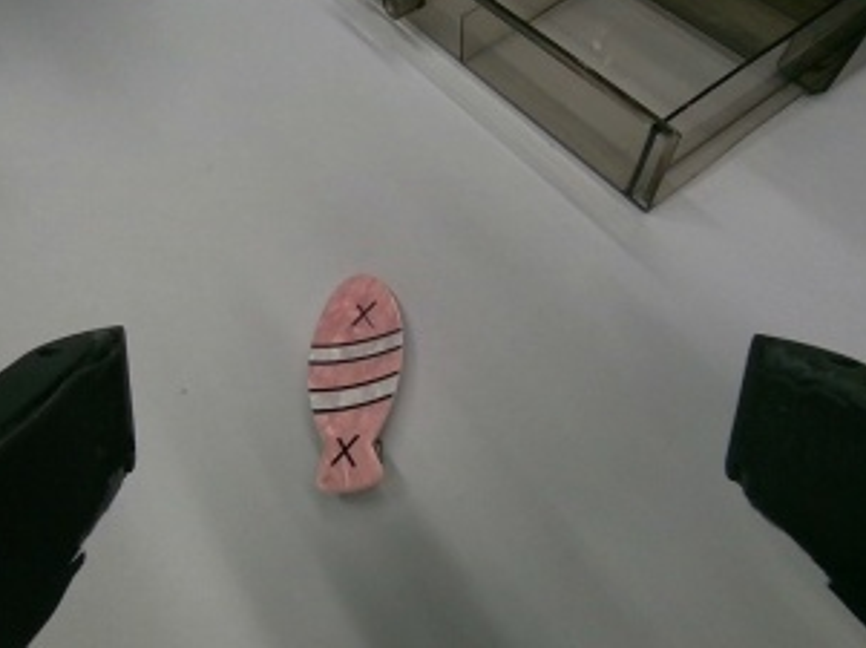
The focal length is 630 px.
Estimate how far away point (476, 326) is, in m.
0.160
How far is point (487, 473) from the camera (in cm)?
14.2
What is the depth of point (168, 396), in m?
0.159
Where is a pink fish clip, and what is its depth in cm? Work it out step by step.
Location: (358, 332)
Endpoints: (309, 384), (398, 384)
Span in the image = 398 - 309 = 89 px
True span ≈ 2.1 cm
Depth = focal length · true span / span in the image = 630 · 2.1 / 89 = 14.9 cm
